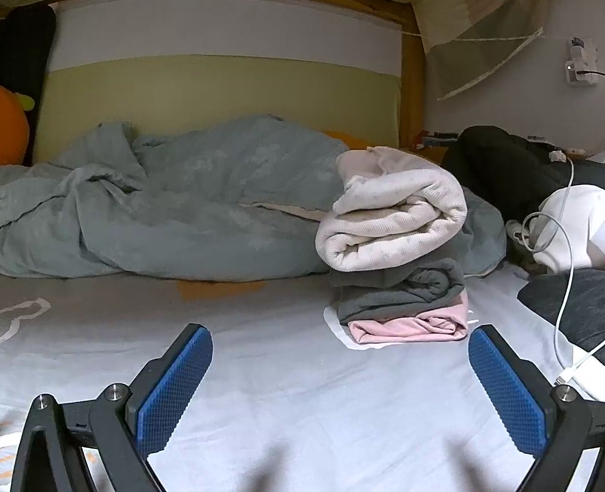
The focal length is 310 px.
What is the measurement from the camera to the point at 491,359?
0.265 ft

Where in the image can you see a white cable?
(570, 279)

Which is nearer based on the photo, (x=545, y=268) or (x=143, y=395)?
(x=143, y=395)

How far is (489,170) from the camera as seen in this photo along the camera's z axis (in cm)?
54.3

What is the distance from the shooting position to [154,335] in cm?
29.7

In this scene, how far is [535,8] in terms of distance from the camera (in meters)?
0.48

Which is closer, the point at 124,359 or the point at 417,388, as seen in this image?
the point at 417,388

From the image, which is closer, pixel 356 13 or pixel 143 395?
pixel 143 395

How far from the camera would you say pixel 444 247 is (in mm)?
287

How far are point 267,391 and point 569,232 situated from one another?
418mm

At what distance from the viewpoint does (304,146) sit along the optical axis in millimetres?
723

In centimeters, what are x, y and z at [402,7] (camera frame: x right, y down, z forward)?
(38.7, -101.0, 97.5)

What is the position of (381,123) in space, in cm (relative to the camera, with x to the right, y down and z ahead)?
(31.4, -50.0, 115.9)

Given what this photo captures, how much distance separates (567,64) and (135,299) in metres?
1.07

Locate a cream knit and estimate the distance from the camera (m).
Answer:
(392, 214), 0.273 m

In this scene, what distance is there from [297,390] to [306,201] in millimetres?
406

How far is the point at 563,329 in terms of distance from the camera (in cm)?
22.8

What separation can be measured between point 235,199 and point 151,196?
175 mm

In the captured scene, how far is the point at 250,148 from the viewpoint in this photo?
2.409 ft
